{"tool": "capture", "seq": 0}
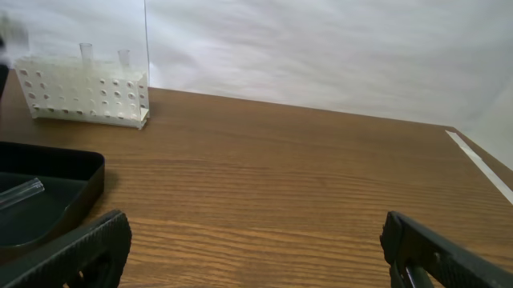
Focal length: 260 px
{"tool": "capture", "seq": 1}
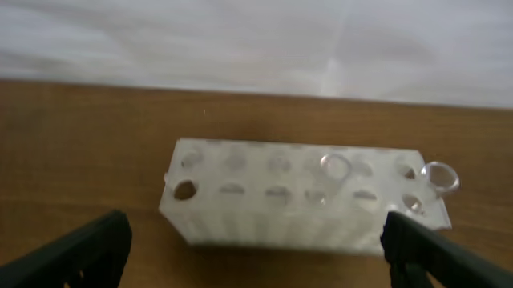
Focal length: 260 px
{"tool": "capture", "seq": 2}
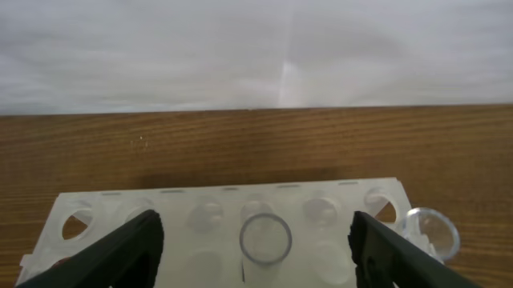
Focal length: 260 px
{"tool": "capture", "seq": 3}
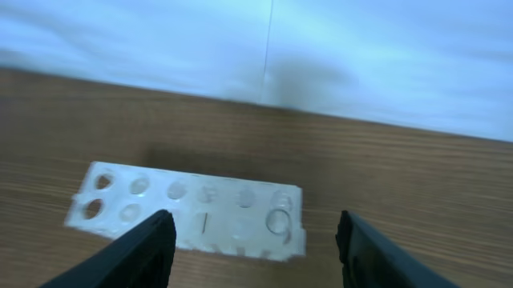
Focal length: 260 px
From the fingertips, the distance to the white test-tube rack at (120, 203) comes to 6.3 in.
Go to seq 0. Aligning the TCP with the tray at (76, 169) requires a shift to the left.
